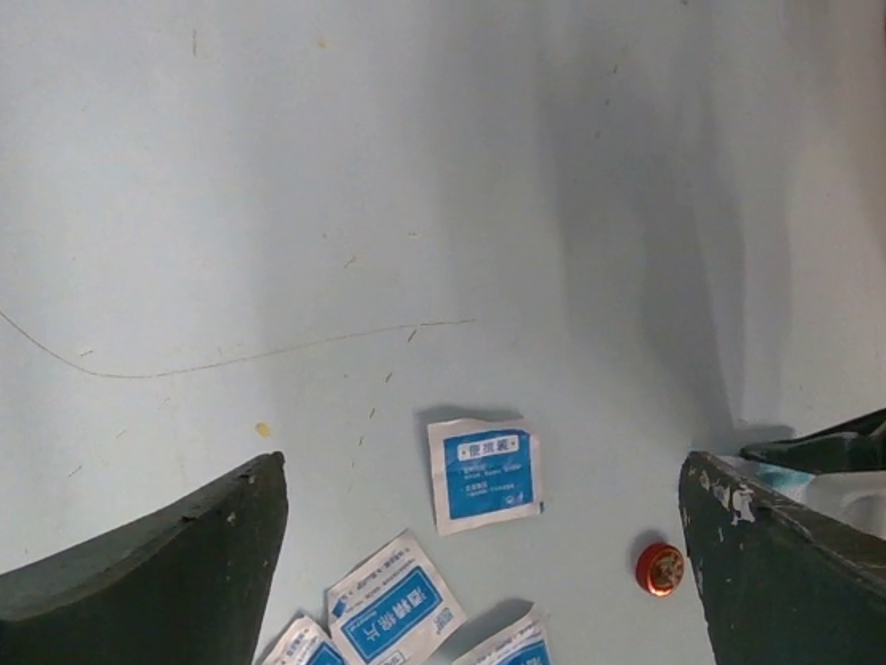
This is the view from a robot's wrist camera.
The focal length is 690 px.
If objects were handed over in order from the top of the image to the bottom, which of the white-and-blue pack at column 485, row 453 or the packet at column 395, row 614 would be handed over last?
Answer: The packet
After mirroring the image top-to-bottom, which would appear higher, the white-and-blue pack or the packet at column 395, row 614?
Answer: The packet
